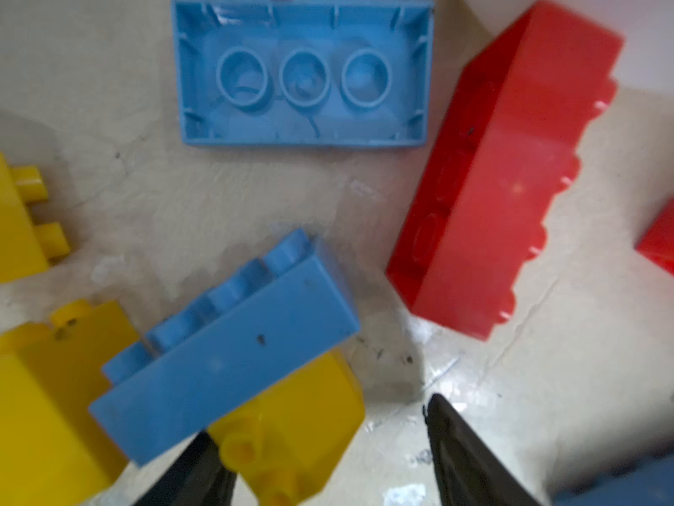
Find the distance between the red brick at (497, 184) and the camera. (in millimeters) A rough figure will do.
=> 60 mm
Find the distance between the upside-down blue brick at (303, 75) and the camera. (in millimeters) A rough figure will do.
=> 77 mm
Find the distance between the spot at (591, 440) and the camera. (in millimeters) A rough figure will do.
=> 106 mm
